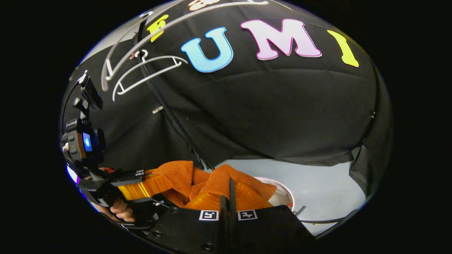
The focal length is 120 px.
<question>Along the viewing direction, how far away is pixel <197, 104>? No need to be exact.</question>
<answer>33in.</answer>
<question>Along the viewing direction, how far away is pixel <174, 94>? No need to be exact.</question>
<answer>32in.</answer>
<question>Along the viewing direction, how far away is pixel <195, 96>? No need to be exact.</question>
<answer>30in.</answer>
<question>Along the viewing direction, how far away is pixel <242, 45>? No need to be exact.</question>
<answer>16in.</answer>
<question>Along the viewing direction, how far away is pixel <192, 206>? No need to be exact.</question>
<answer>3in.</answer>
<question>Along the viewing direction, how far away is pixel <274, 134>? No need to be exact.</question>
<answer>31in.</answer>
